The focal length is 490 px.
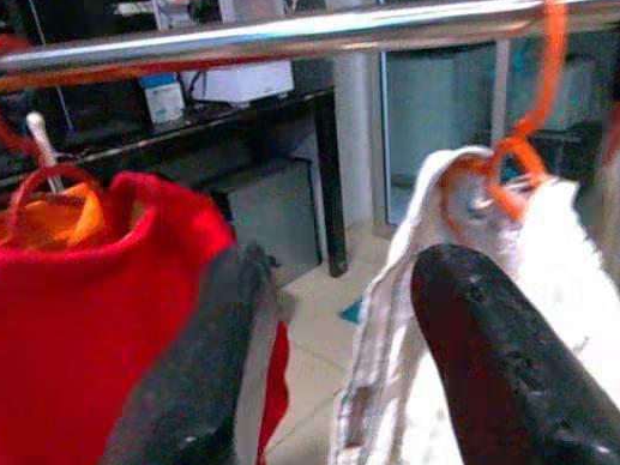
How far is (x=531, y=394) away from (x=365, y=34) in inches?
8.49

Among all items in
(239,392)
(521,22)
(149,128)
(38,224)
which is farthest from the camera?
(149,128)

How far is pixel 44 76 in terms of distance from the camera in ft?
0.93

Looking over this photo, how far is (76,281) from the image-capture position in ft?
0.94

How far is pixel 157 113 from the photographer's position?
3.669 ft

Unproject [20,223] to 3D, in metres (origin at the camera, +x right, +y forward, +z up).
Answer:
(-0.192, 0.320, 0.006)

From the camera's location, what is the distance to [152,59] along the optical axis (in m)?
0.27

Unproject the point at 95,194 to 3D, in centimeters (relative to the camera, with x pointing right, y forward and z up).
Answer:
(-14.2, 31.9, 2.5)

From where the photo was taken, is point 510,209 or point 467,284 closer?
point 467,284

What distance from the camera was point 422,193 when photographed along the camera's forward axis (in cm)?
24.5

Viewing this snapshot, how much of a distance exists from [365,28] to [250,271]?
190mm

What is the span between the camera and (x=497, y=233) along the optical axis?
243 mm

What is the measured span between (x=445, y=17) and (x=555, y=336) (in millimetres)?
202

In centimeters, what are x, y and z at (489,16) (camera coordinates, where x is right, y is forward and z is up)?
(8.6, 22.8, 10.3)

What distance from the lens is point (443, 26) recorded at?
0.766 feet

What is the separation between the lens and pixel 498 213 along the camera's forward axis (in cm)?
24.1

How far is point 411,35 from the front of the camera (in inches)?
9.41

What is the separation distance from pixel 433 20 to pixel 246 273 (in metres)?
0.20

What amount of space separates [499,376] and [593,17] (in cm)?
22.6

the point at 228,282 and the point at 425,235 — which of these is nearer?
the point at 228,282

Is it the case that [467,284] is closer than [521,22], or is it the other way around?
[467,284]

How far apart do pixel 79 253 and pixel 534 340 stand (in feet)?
0.89

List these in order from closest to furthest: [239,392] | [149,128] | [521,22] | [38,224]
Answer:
1. [239,392]
2. [521,22]
3. [38,224]
4. [149,128]
